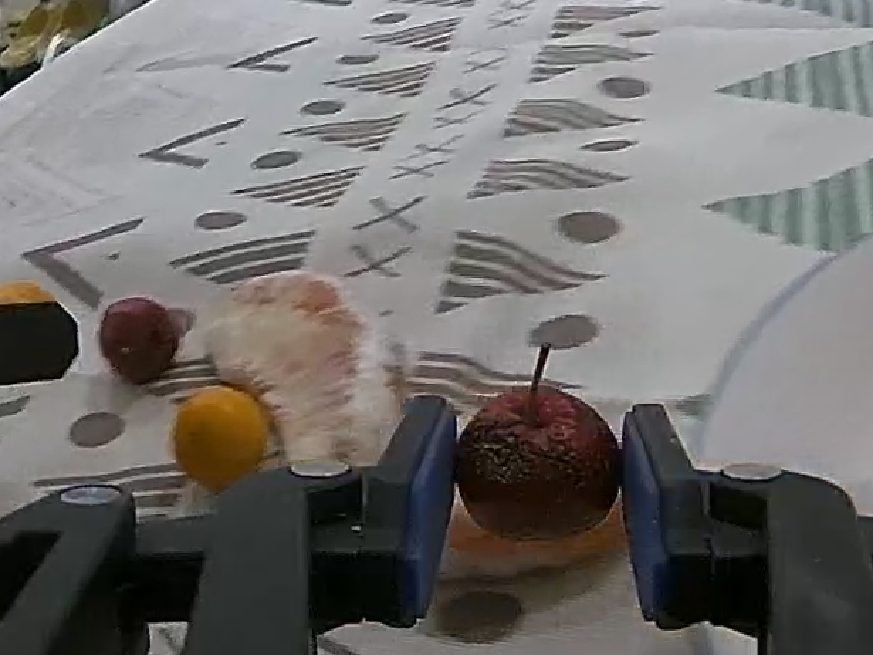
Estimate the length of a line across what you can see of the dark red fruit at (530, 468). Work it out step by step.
True size ~ 2.0 cm
Edge pixels: (466, 505), (608, 426)
Apparent size = sqrt((608 - 466)**2 + (505 - 426)**2) = 162 px
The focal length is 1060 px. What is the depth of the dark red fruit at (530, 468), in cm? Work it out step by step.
Depth = focal length * true size / apparent size = 1060 * 2.0 / 162 = 13.1 cm
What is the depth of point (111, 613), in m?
0.077
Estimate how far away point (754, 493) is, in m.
0.097
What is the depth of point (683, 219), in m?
0.321
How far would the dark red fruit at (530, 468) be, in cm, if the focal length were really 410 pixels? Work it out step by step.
Depth = focal length * true size / apparent size = 410 * 2.0 / 162 = 5.1 cm
